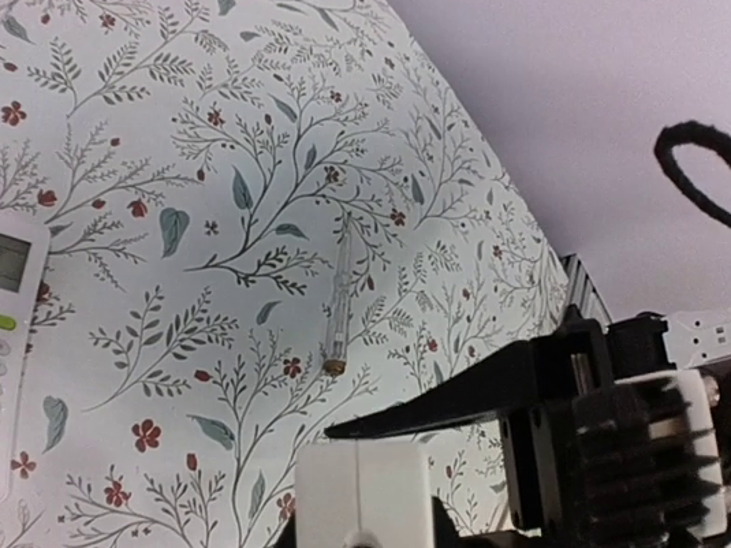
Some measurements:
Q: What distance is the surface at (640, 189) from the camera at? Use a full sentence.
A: The image puts the surface at (640, 189) at a depth of 582mm.
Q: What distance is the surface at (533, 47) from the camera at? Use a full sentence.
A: The image puts the surface at (533, 47) at a depth of 547mm.
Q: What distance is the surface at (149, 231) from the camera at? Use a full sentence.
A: The image puts the surface at (149, 231) at a depth of 253mm.
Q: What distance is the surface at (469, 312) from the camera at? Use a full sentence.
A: The image puts the surface at (469, 312) at a depth of 443mm.
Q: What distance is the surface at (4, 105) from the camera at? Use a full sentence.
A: The image puts the surface at (4, 105) at a depth of 205mm.
